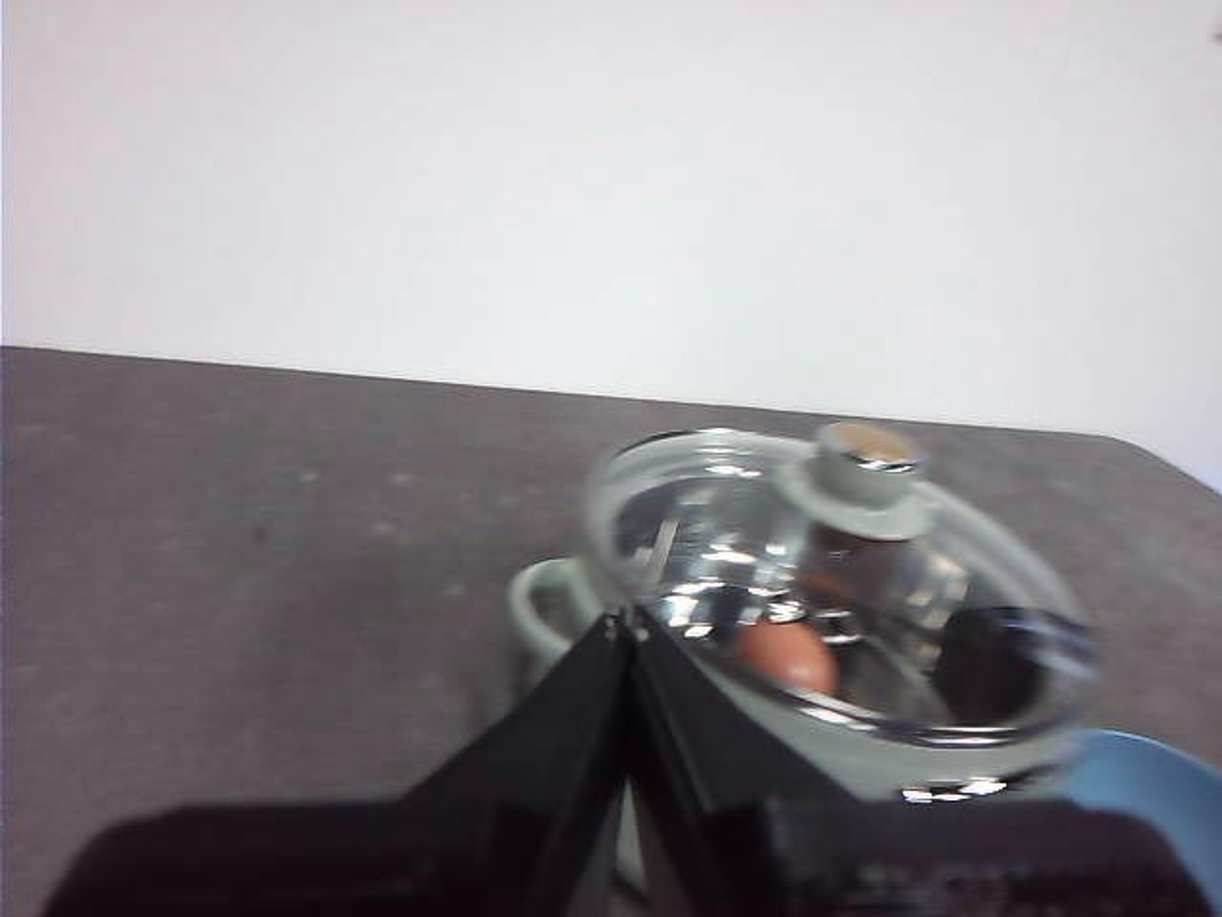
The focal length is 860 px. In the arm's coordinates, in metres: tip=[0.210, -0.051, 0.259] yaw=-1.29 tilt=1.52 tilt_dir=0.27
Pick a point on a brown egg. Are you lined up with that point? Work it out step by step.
Brown egg: at (787, 660)
Going straight down, the gripper lands: below the image
Offset right in the image ≈ 0.111 m
Offset up in the image ≈ 0.237 m
Image right, in the arm's axes = (cos(yaw), sin(yaw)) = (cos(-1.29), sin(-1.29)) = (0.277, -0.961)
Image up, in the arm's axes = (-sin(yaw), cos(yaw)) = (0.961, 0.277)
Move = offset right * image right + offset up * image up = 0.111 * (0.277, -0.961) + 0.237 * (0.961, 0.277) = (0.259, -0.041) m
New position = tip + move = (0.210, -0.051) + (0.259, -0.041) = (0.469, -0.092) m
Length of the move = sqrt(0.259^2 + (-0.041)^2) = 0.262 m
Lined up (within 0.02 m)? 0.262 >= 0.02, so no
